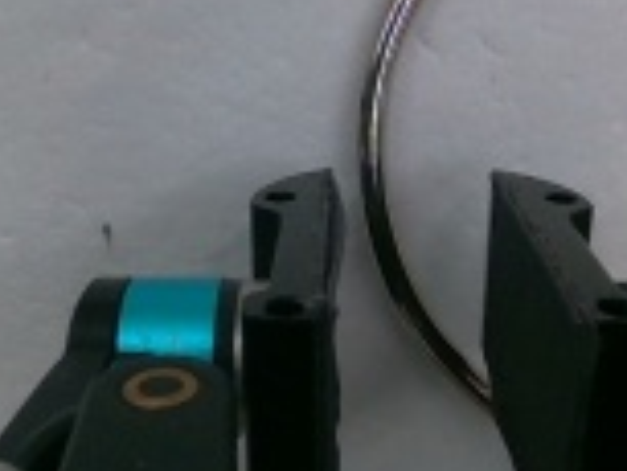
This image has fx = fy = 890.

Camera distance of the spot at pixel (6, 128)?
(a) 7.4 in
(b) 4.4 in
b
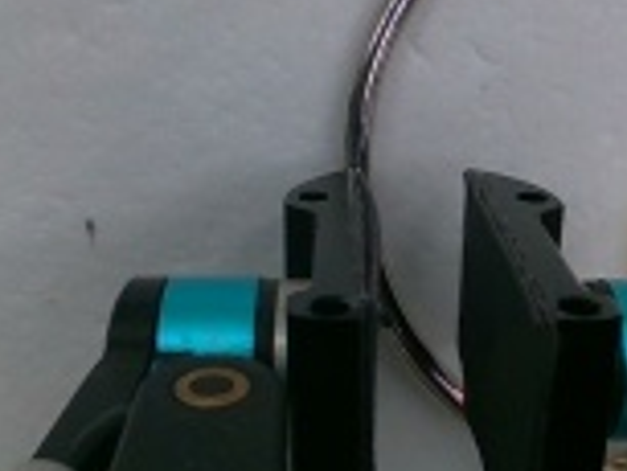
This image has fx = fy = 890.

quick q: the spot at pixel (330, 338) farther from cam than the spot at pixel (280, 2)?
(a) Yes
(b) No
b
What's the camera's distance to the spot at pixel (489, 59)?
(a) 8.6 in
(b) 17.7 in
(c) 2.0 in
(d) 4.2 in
d
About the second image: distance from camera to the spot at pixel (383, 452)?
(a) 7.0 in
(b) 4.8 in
b
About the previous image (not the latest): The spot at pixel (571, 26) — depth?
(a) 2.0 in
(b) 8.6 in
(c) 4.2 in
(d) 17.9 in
c
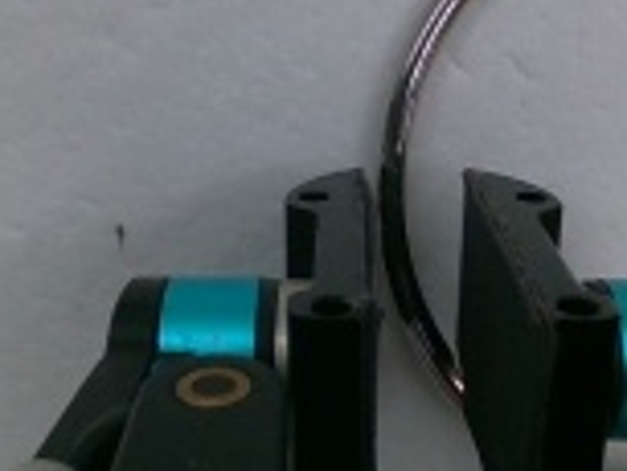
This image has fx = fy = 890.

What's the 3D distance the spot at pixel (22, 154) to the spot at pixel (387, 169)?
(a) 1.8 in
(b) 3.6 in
a
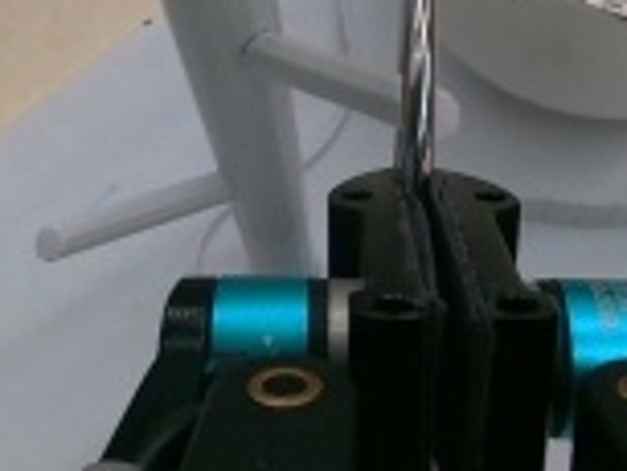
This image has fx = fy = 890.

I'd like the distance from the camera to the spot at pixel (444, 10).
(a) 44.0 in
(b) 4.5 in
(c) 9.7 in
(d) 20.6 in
c
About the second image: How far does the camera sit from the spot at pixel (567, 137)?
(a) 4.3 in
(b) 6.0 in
a
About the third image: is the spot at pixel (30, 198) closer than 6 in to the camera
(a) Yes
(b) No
a
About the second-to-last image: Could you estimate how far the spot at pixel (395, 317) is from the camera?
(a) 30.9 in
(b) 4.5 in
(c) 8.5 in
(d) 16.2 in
b
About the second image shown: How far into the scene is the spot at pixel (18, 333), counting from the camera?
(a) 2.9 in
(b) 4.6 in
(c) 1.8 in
b
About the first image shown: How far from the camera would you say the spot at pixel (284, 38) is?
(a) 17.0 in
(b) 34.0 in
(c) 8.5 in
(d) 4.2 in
d
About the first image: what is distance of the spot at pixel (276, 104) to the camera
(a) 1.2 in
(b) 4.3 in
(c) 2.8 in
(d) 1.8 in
b
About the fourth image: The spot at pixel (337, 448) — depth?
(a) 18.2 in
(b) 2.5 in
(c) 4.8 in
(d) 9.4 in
b
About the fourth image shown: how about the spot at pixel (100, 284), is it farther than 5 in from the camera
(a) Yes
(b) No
a
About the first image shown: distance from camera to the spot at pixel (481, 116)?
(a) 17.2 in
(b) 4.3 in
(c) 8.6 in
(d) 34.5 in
b
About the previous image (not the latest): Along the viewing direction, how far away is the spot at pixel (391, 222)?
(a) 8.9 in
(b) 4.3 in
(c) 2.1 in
b
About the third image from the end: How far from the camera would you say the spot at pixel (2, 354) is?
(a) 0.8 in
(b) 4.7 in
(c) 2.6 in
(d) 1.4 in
b
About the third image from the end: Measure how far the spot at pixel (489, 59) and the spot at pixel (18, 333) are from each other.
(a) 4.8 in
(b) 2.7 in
b
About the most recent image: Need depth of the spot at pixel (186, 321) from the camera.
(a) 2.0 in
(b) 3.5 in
b
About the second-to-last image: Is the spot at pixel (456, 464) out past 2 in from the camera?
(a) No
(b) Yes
b
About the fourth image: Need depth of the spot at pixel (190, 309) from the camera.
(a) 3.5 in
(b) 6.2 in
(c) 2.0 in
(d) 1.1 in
a
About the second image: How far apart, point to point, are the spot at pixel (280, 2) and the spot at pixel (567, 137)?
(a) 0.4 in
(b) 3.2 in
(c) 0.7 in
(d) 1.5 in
d
